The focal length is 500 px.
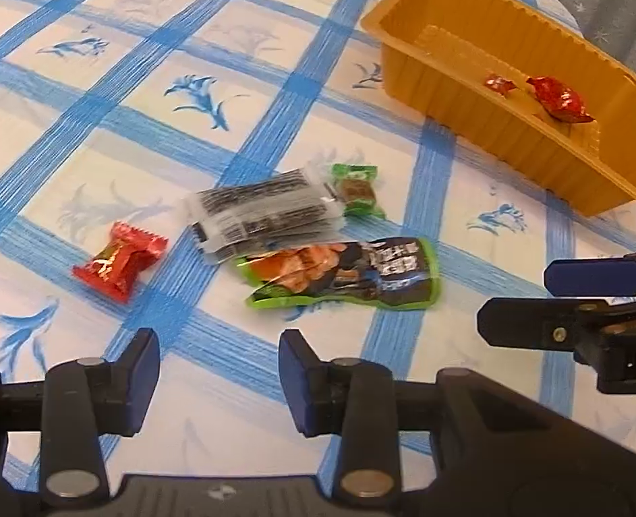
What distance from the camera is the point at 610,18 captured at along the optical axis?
77.2cm

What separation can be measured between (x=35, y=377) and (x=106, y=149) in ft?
0.512

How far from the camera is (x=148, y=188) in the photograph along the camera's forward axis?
0.289 meters

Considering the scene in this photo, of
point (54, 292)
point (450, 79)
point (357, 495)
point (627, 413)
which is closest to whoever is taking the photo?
point (357, 495)

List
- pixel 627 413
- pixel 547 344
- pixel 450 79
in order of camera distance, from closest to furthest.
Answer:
1. pixel 547 344
2. pixel 627 413
3. pixel 450 79

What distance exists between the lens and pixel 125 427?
0.300ft

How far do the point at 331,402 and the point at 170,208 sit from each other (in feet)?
0.705

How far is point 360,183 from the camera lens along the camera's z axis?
0.317 metres

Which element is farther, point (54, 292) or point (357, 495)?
point (54, 292)

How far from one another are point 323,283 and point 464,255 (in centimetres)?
11.5

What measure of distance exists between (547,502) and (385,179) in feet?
0.987

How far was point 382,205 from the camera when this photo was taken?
1.083ft

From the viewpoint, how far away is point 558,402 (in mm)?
281

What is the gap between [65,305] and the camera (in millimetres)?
234

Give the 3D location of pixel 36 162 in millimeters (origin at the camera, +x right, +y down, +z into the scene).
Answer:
(-176, -60, 276)

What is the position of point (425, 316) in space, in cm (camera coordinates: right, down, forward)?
(6.4, 3.4, 29.1)

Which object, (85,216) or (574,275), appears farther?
(85,216)

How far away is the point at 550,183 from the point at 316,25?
25.6 cm

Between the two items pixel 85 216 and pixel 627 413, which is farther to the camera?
pixel 627 413

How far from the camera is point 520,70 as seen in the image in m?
0.482

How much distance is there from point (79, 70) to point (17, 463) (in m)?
0.285

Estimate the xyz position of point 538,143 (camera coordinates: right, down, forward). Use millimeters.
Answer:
(170, -82, 349)

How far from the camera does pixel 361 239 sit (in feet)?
1.018
